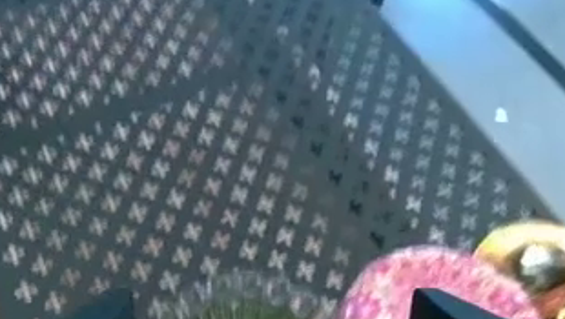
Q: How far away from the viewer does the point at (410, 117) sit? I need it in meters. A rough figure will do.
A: About 0.27 m.
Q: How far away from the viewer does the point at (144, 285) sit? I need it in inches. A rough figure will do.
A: About 8 in.
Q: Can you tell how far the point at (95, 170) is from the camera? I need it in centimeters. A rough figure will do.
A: About 23 cm.
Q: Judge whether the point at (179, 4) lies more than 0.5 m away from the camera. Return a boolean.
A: False
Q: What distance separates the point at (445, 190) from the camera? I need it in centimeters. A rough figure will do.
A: About 25 cm.
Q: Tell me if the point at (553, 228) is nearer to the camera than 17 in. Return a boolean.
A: True
